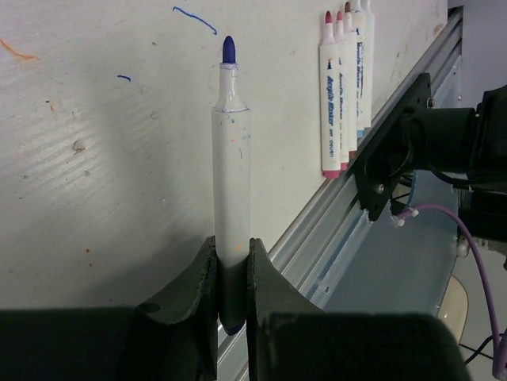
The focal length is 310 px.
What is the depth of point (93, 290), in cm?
11.8
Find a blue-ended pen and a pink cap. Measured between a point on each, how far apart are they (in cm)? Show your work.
Blue-ended pen: pixel (231, 126), depth ≈ 9.4 cm
Pink cap: pixel (328, 174), depth ≈ 23.1 cm
Difference in the image plane ≈ 6.1 cm
Depth difference = 23.1 - 9.4 = 13.7 cm
Total distance = sqrt(difference in the image plane^2 + depth difference^2) = sqrt(6.1^2 + 13.7^2) = 15.0 cm
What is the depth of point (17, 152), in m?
0.094
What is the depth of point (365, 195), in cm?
27.9
